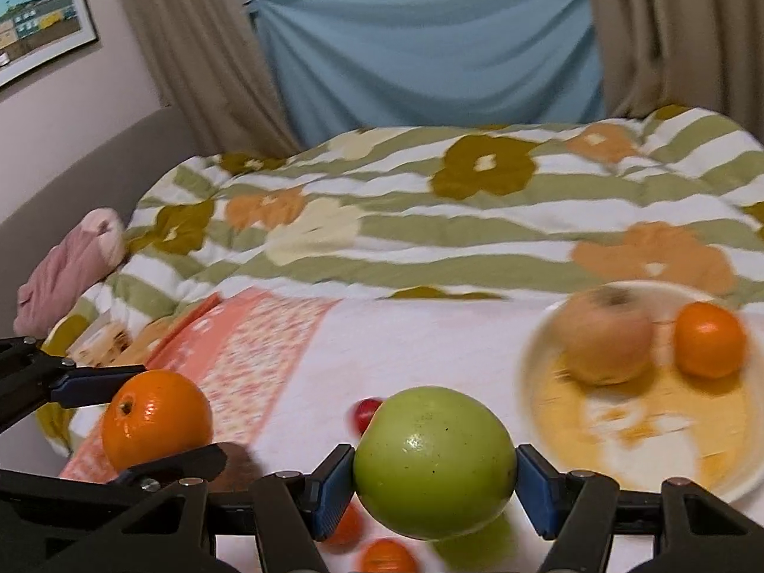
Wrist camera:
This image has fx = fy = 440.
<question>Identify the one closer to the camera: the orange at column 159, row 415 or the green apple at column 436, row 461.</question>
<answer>green apple</answer>
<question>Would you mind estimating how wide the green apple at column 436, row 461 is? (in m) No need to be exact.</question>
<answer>0.05</answer>
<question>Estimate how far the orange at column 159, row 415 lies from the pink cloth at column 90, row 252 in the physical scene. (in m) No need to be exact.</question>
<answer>1.02</answer>
